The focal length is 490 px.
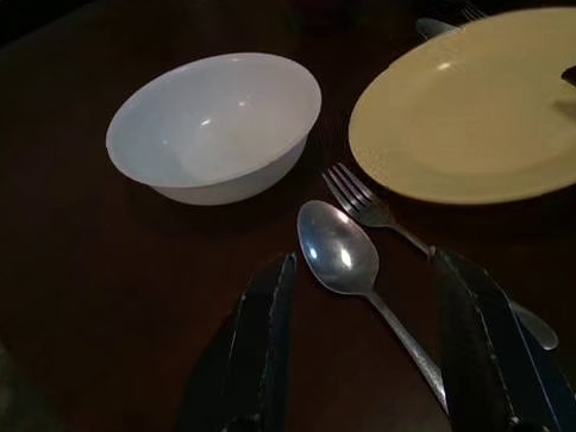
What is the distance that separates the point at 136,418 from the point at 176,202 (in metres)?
0.149

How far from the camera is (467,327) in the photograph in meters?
0.080

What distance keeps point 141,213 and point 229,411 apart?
1.003 ft

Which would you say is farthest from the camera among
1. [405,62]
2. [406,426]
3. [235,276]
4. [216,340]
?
[405,62]

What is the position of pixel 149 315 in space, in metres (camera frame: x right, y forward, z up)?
(-0.082, 0.295, -0.059)

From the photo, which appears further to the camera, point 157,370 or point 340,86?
point 340,86

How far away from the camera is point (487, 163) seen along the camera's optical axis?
0.312 metres

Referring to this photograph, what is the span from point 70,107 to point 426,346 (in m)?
0.395

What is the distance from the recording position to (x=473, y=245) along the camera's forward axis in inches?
11.03

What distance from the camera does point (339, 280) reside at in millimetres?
280

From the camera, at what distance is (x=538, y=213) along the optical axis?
0.285 metres

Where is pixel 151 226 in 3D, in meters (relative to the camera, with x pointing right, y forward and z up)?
(-0.094, 0.344, -0.007)

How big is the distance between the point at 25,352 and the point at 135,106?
184mm

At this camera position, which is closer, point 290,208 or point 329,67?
point 290,208

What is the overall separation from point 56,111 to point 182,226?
0.228 m

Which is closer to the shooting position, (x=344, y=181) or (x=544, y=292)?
(x=544, y=292)

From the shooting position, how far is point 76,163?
41.2cm

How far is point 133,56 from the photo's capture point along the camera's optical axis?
51.8 cm

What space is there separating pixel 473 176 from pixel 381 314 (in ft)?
0.363

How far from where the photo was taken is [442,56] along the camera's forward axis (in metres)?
0.388

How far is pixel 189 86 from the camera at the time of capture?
1.269ft

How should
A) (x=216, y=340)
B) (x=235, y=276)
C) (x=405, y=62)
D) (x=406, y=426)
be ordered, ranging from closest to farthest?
(x=216, y=340)
(x=406, y=426)
(x=235, y=276)
(x=405, y=62)

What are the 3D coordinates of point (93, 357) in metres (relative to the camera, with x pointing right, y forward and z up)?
(-0.110, 0.285, -0.081)
